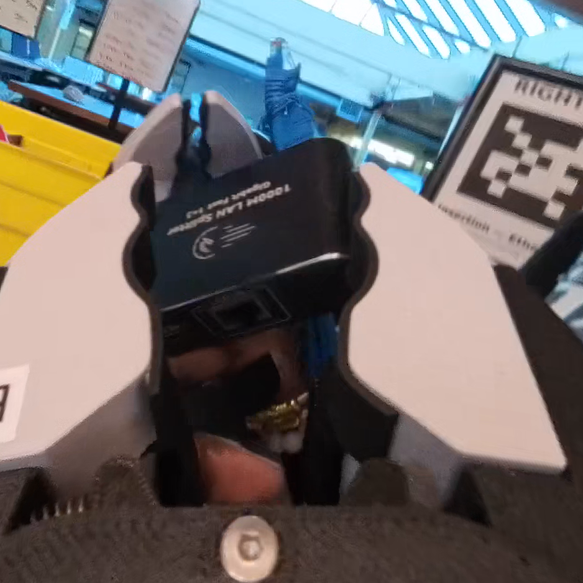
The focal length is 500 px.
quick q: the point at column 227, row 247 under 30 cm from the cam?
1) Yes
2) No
1) Yes

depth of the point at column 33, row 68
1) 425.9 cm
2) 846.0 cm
1) 425.9 cm

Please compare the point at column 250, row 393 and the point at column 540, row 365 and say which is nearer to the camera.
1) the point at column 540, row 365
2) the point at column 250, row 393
1) the point at column 540, row 365

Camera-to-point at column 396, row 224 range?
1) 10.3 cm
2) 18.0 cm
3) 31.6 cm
1) 10.3 cm

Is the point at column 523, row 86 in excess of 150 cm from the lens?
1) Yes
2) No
2) No

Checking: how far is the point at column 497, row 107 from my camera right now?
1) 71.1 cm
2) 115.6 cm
1) 71.1 cm

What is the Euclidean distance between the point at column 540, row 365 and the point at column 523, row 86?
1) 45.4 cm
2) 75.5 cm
2) 75.5 cm

